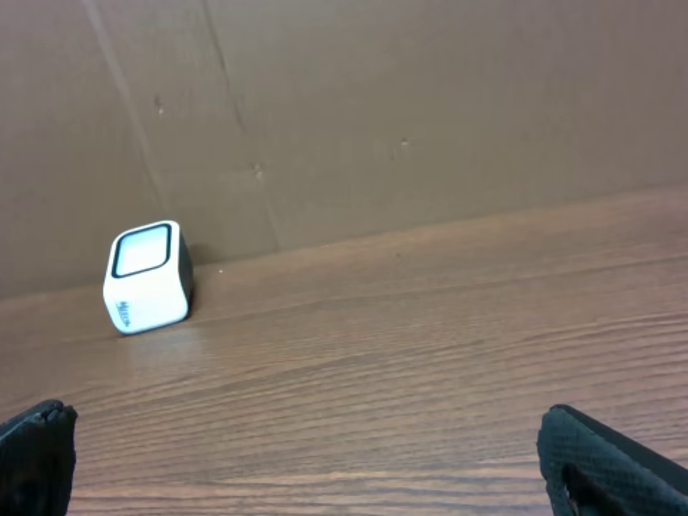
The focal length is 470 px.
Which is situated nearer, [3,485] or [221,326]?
[3,485]

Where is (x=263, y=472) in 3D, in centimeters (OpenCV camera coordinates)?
(-5.6, 14.7, 31.7)

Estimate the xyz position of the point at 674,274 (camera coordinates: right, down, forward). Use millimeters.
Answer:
(285, 14, 416)

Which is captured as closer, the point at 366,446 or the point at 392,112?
the point at 366,446

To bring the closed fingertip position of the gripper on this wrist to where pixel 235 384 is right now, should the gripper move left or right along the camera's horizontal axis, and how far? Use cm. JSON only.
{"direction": "left", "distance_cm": 9.0}

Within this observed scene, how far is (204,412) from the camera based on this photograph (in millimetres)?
384

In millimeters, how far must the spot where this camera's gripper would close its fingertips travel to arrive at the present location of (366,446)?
245

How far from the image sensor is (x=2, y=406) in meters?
0.451

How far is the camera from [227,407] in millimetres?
383

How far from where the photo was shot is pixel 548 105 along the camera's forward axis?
0.546 m

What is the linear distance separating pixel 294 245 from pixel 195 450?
1.143ft

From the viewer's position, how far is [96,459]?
35.8 cm

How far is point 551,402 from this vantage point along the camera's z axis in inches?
12.65

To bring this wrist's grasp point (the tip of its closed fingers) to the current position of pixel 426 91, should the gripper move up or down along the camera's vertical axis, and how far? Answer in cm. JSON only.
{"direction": "up", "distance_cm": 23.0}

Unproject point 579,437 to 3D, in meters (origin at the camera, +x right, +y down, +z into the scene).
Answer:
(0.041, 0.032, 0.084)

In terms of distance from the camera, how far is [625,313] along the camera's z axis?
38.6cm

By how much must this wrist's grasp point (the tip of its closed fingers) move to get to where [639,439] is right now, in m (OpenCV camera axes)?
(0.180, 0.073, 0.189)

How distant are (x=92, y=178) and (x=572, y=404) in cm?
62.8

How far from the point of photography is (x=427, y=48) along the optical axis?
0.527 meters

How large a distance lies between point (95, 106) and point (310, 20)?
30.0 cm

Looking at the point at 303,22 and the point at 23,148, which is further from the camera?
the point at 23,148

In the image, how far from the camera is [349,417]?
1.134 feet

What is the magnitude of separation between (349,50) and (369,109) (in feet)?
0.230

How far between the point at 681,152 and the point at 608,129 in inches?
3.54

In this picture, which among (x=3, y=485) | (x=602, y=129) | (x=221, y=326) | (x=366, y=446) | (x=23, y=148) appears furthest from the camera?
(x=23, y=148)

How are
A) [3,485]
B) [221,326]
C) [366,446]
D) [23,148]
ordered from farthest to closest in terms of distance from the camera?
[23,148] > [221,326] > [366,446] > [3,485]

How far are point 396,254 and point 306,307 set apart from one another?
0.136m
